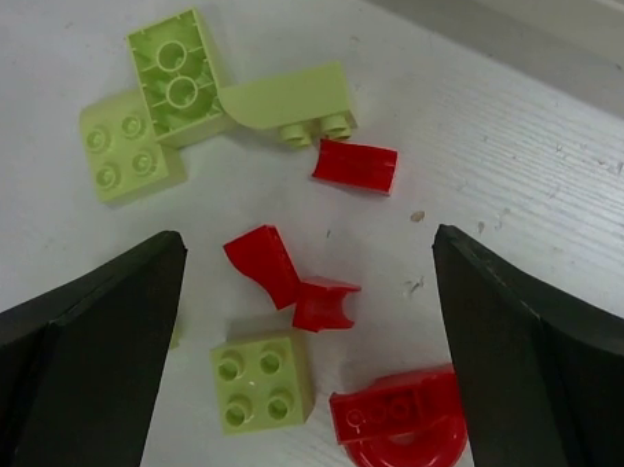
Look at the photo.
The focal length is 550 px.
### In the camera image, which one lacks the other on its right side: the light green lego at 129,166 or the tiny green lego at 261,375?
the tiny green lego

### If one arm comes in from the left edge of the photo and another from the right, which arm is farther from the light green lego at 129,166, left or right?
right

